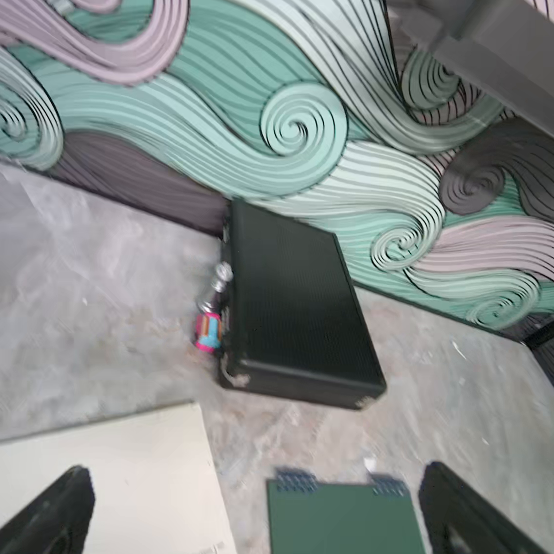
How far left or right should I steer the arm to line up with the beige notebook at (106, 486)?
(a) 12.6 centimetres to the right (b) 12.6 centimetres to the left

b

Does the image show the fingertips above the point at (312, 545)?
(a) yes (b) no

a

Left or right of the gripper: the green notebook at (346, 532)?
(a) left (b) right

b

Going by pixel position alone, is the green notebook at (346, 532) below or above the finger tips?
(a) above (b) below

b

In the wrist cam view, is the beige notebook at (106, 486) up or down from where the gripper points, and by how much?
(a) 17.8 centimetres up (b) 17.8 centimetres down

b

